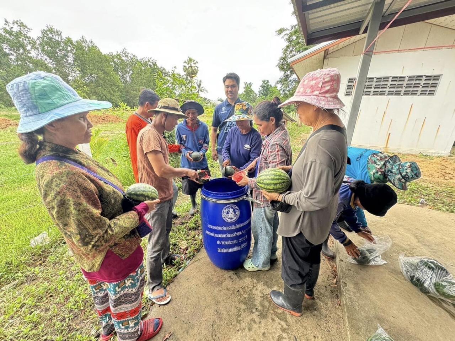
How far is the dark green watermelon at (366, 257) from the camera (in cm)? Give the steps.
Edges: (353, 259), (376, 249)
Physical span ≈ 32.3 cm
Apparent span = sqrt((376 - 353)^2 + (259 - 249)^2) = 25 px
Focal length ≈ 190 px
Depth = focal length * physical span / apparent span = 190 * 32.3 / 25 = 245.5 cm
